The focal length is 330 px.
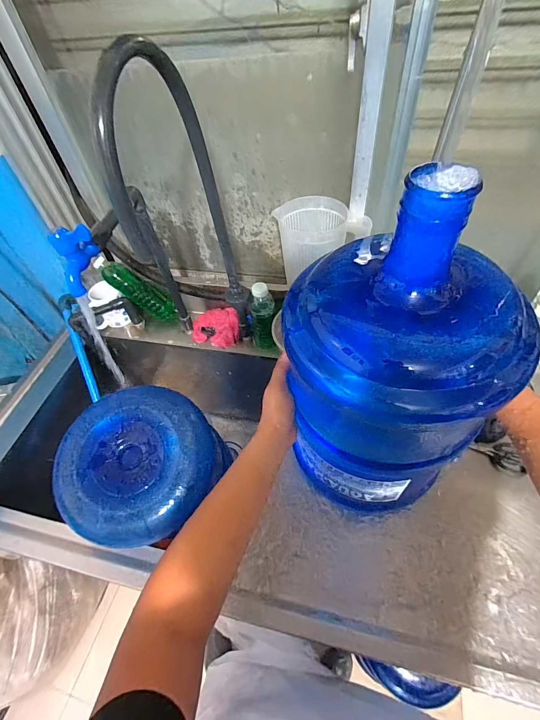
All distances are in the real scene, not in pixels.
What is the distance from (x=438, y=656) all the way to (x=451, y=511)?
19.7cm

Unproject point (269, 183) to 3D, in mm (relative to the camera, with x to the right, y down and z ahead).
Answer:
(0, -384, 725)

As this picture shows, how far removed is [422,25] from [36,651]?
1.535m

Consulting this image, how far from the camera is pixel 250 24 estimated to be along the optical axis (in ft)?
2.151

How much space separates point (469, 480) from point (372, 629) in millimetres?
289

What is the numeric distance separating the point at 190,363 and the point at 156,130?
80.2 centimetres

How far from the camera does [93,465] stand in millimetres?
534

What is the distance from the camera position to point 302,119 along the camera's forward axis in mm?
616

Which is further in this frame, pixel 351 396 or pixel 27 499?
pixel 27 499

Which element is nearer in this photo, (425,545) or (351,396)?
(351,396)

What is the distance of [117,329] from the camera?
892 mm

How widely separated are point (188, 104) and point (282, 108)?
0.261 metres

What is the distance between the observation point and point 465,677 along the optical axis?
42.7 centimetres

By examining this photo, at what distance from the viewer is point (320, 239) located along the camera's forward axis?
65.5 centimetres

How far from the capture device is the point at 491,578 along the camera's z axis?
1.629 ft

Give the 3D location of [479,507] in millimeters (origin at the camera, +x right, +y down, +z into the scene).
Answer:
(352, 247, 558)

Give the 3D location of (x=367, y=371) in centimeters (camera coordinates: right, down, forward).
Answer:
(11.2, 1.4, 38.2)

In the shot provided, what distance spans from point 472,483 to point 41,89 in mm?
1120

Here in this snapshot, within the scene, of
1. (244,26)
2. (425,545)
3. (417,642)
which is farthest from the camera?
(244,26)

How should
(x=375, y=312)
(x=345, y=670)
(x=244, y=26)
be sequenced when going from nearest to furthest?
(x=375, y=312) → (x=244, y=26) → (x=345, y=670)

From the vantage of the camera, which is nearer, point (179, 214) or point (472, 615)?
point (472, 615)

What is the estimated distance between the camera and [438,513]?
550 millimetres

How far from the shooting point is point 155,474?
51.9 cm
